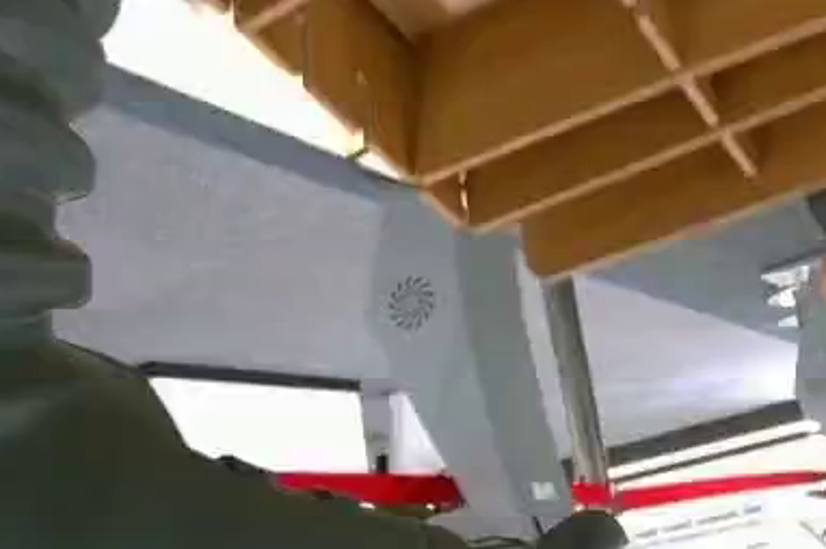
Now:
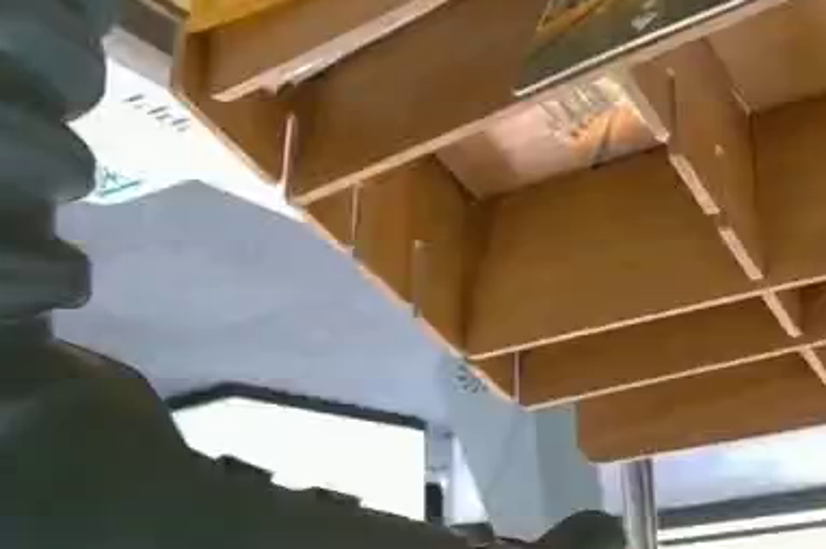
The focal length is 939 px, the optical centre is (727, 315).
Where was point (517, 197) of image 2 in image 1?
[447, 32]
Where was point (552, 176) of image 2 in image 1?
[477, 9]
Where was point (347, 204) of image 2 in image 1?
[295, 27]
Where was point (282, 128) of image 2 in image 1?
out of view
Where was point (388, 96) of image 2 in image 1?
out of view
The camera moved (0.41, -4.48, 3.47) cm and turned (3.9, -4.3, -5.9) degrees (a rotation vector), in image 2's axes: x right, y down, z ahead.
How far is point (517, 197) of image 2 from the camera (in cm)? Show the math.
Same point in image 1: (447, 32)
Lens distortion: small
With the camera's turn undone = (447, 32) rotated by (-3.9, 4.3, 5.9) degrees = (553, 82)
Shift in y = 82 − 197 = -115 px
Pixels from centre = 82 − 315 = -233 px
Depth = (focal length × move down − pixels from centre × move ahead) ÷ shift = (939 × (-4.48) − (-233) × 3.47) ÷ (-115) = (-4206.72 − (-808.51)) ÷ (-115) = -3398.21 ÷ (-115) = 29.5 cm
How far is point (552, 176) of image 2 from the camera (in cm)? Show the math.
Same point in image 1: (477, 9)
Lens distortion: small
With the camera's turn undone = (477, 9) rotated by (-3.9, 4.3, 5.9) degrees = (583, 63)
Shift in y = 63 − 176 = -113 px
Pixels from centre = 63 − 315 = -252 px
Depth = (focal length × move down − pixels from centre × move ahead) ÷ shift = (939 × (-4.48) − (-252) × 3.47) ÷ (-113) = (-4206.72 − (-874.44)) ÷ (-113) = -3332.28 ÷ (-113) = 29.5 cm
